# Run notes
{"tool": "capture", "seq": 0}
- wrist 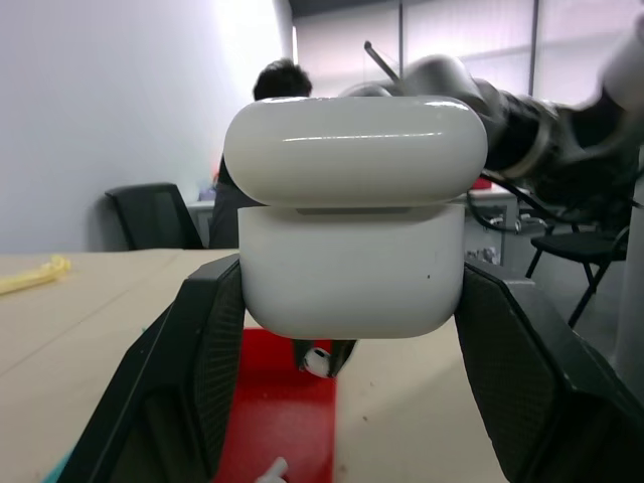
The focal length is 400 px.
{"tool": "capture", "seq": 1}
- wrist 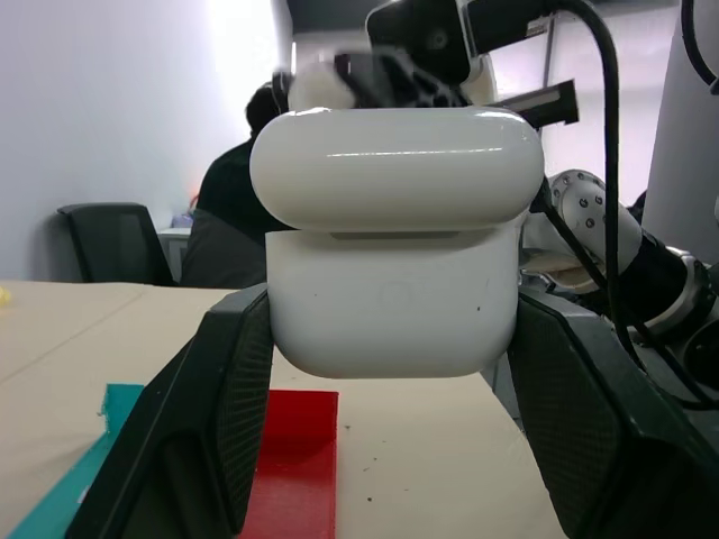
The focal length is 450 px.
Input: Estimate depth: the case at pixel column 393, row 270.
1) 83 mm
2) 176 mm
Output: 1)
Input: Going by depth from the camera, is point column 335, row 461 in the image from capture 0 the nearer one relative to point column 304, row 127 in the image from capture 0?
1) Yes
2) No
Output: 2)
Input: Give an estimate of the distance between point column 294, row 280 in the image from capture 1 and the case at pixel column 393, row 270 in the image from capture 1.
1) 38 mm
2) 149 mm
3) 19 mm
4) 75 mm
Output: 3)
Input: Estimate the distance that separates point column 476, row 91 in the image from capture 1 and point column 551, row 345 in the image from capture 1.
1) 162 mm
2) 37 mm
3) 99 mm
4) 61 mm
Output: 1)
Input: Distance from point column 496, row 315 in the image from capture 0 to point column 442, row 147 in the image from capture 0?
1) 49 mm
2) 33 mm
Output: 2)
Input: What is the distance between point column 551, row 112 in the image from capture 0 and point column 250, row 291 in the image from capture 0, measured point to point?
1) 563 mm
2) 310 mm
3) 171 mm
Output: 2)
